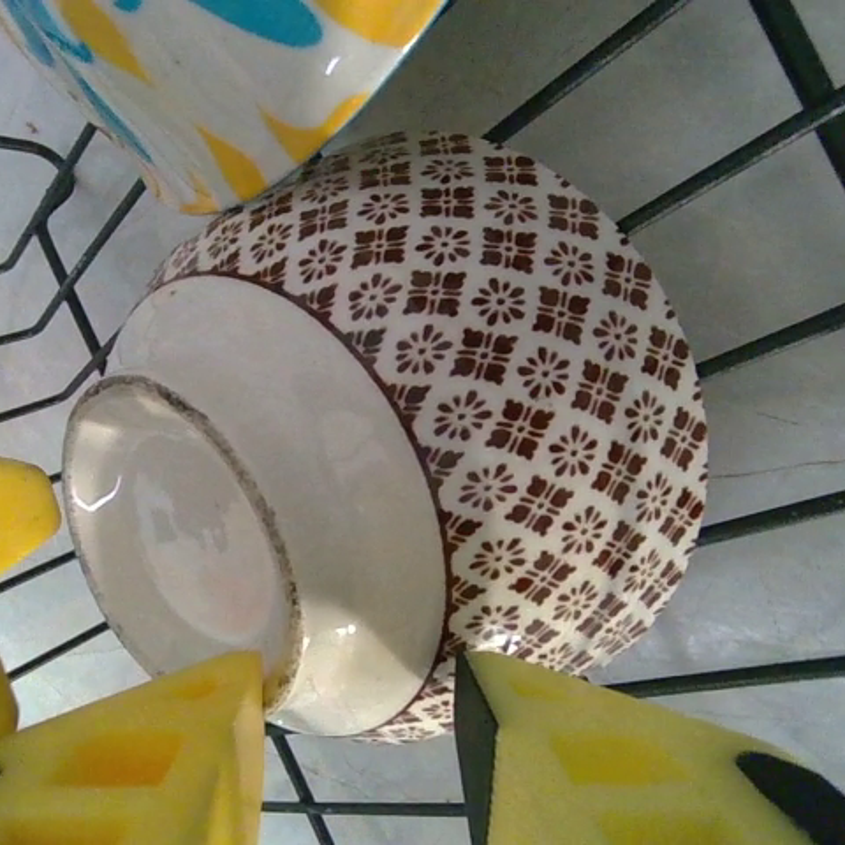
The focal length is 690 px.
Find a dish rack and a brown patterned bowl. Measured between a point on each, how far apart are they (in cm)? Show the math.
Dish rack: pixel (826, 104), depth ~ 10.4 cm
Brown patterned bowl: pixel (516, 335), depth ~ 8.3 cm
Gap in the image plane ~ 6.5 cm
Depth gap = 10.4 - 8.3 = 2.1 cm
Total distance = sqrt(gap in the image plane**2 + depth gap**2) = sqrt(6.5**2 + 2.1**2) = 6.8 cm
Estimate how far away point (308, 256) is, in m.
0.088
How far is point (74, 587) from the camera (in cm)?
31.5
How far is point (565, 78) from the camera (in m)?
0.130
